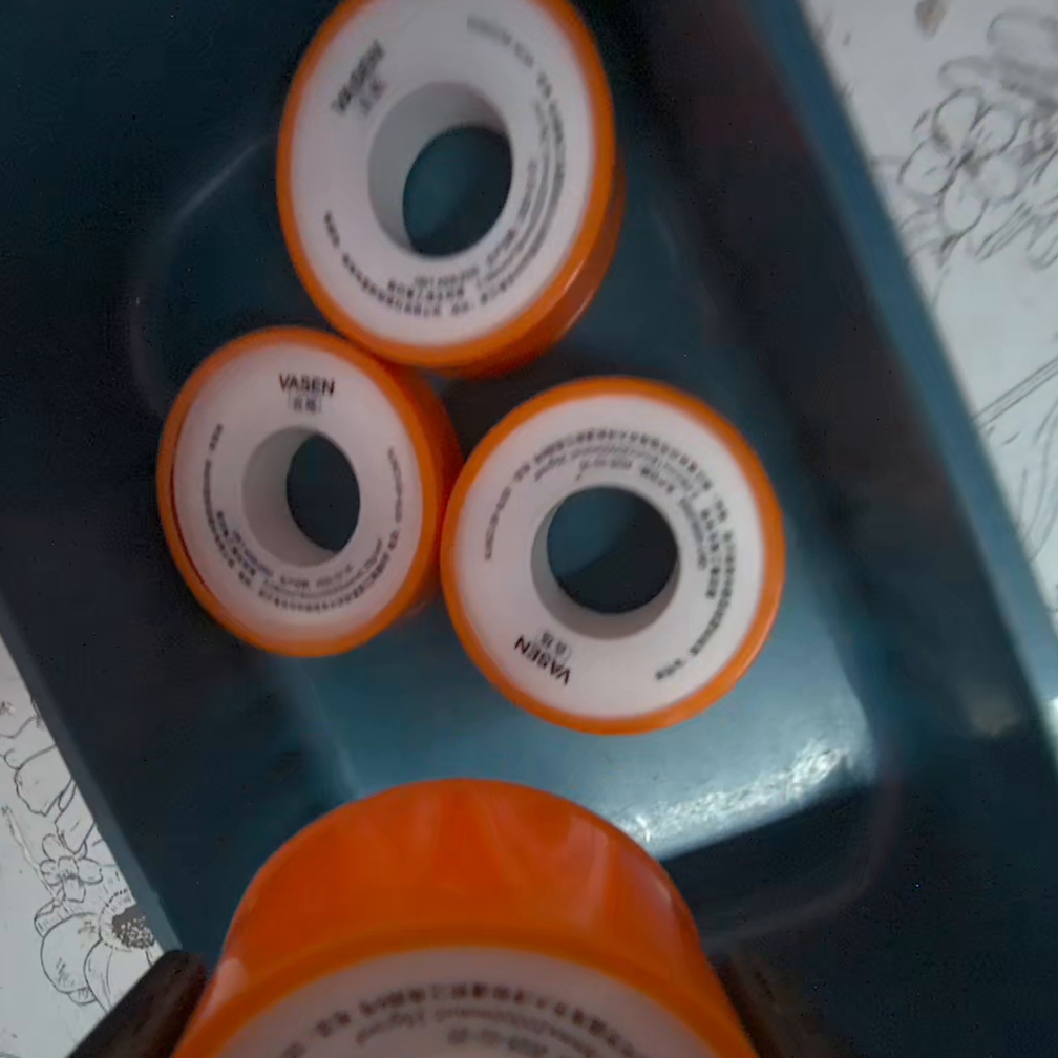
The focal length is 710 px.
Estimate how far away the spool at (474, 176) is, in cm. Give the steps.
Real span ≈ 7.1 cm
Edge pixels: (278, 176), (618, 176)
Apparent span = 618 − 278 = 340 px
Distance = focal length × real span / apparent span = 710 × 7.1 / 340 = 14.8 cm
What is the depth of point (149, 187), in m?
0.17
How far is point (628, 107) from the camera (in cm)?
15.0
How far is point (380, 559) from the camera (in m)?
0.16
